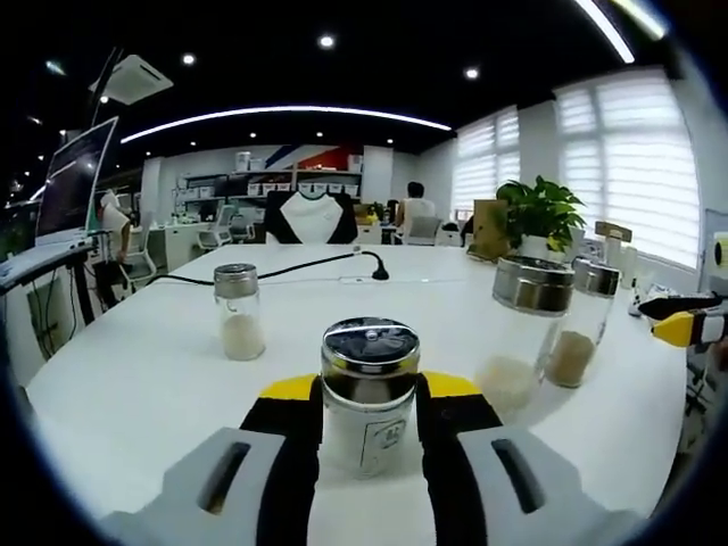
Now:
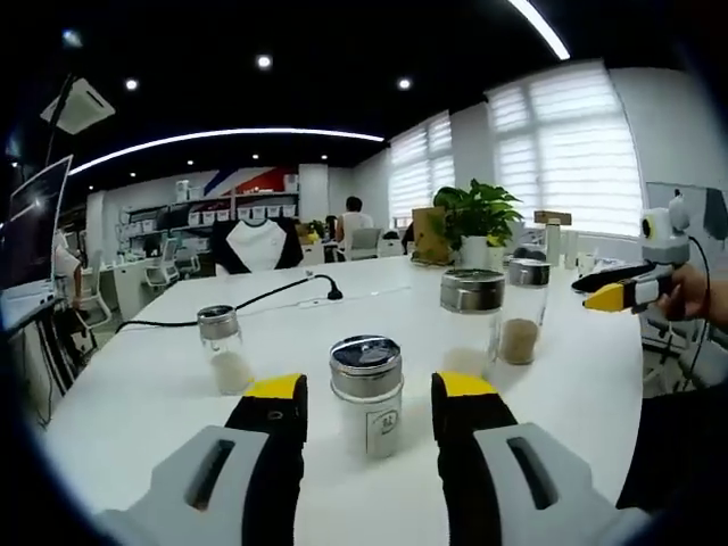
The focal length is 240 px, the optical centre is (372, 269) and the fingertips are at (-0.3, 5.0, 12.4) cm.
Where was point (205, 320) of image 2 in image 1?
[222, 276]
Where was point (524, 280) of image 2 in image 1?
[591, 285]
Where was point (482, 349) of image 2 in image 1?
[529, 363]
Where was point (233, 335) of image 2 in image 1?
[250, 296]
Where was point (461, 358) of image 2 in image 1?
[502, 370]
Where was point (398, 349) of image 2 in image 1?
[415, 342]
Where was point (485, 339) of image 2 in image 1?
[535, 350]
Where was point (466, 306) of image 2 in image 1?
[524, 302]
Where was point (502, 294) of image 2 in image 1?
[569, 293]
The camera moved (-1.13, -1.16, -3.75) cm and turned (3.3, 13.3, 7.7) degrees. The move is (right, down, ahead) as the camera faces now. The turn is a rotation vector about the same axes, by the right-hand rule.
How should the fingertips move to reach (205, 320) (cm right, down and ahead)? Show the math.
Match in image 1: (222, 276)
Lens distortion: too large to triangulate
Depth ≈ 18.3 cm
Right of the camera ≈ -15.8 cm
Down from the camera ≈ 4.8 cm
Offset = (right, down, depth) − fingertips = (-15.8, 4.8, 18.3) − (-0.3, 5.0, 12.4) = (-15.5, -0.2, 5.9) cm
If I closed now, would that point be between the fingertips? no
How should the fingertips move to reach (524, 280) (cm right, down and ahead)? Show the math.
Match in image 1: (591, 285)
Lens distortion: too large to triangulate
Depth ≈ 21.7 cm
Right of the camera ≈ 16.3 cm
Down from the camera ≈ 1.1 cm
Offset = (right, down, depth) − fingertips = (16.3, 1.1, 21.7) − (-0.3, 5.0, 12.4) = (16.6, -3.9, 9.3) cm
If I closed now, would that point be between the fingertips? no
